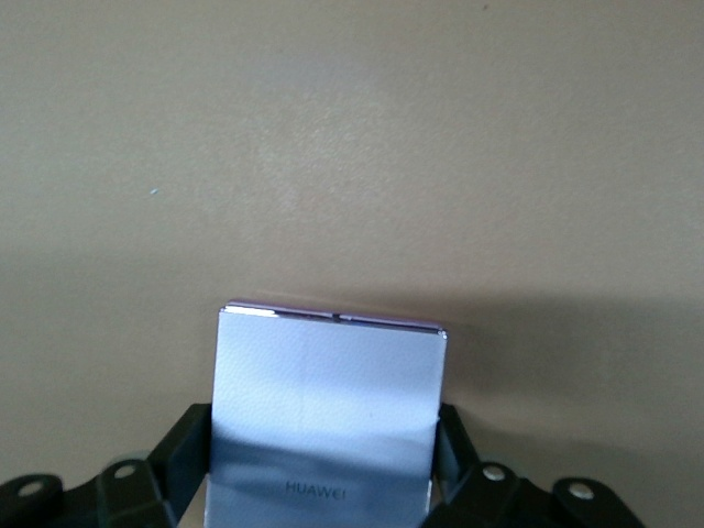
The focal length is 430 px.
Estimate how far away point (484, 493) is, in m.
0.100
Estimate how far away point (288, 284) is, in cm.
15.3
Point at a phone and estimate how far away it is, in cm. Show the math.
Pixel: (326, 398)
Edges: (212, 413), (435, 431)
Size in pixels = √((435 − 212)² + (431 − 413)²) = 224 px
Physical size ≈ 7.1 cm
Distance from the camera = focal length × physical size / size in pixels = 430 × 7.1 / 224 = 13.6 cm
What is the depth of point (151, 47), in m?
0.157
